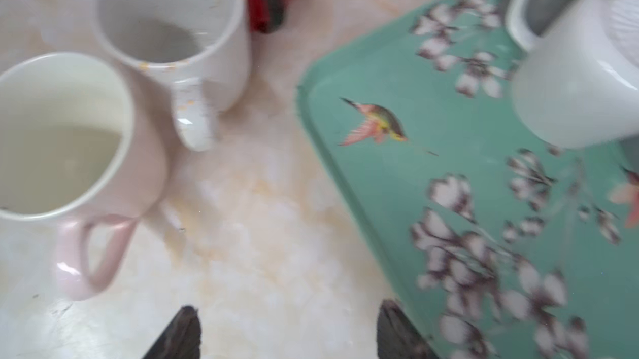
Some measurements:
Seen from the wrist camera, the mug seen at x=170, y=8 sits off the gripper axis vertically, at 5.0 centimetres up.
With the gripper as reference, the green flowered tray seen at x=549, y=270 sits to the right.
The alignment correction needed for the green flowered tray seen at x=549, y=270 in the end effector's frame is 18.7 centimetres right and 10.6 centimetres down.
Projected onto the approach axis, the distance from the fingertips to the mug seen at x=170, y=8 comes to 20.8 centimetres.
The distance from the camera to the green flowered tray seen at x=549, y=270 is 24.6 centimetres.
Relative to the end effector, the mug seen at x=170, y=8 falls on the left.
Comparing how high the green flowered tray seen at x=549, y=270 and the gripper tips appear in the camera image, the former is higher.
